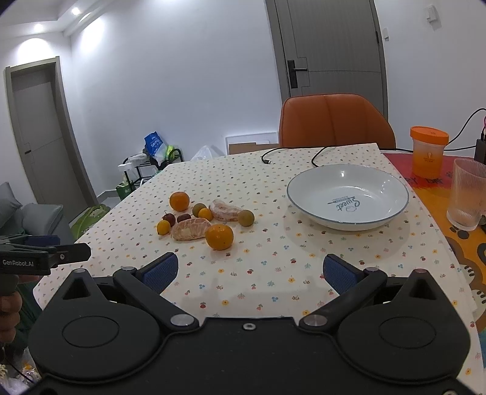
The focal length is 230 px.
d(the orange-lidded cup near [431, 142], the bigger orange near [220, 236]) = 46.9 centimeters
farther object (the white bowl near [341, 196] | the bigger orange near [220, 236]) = the white bowl
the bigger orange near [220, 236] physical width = 3.9 centimeters
